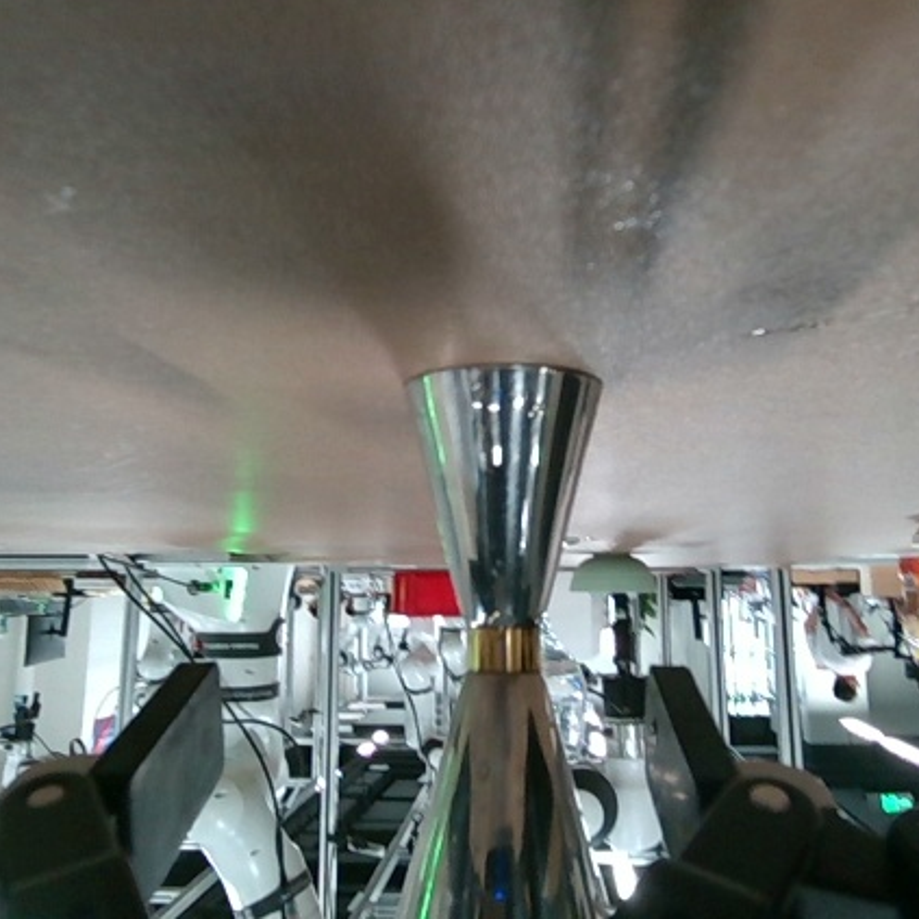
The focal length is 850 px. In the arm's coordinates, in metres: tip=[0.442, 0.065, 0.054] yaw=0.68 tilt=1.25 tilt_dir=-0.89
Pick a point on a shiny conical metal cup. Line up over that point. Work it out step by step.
Shiny conical metal cup: at (505, 429)
Going straight down, the gripper lands at: (430, 530)
Error right in the image: about 0.015 m
Error up in the image: about 0.017 m
Image right, in the arm's axes = (cos(yaw), sin(yaw)) = (cos(0.68), sin(0.68)) = (0.778, 0.629)
Image up, in the arm's axes = (-sin(yaw), cos(yaw)) = (-0.629, 0.778)
Move = error right * image right + error up * image up = 0.015 * (0.778, 0.629) + 0.017 * (-0.629, 0.778) = (0.001, 0.023) m
Goal = tip + move = (0.442, 0.065) + (0.001, 0.023) = (0.443, 0.088) m
Length of the move = sqrt(0.001^2 + 0.023^2) = 0.023 m
Already lined up (within 0.02 m)? 0.023 >= 0.02, so no
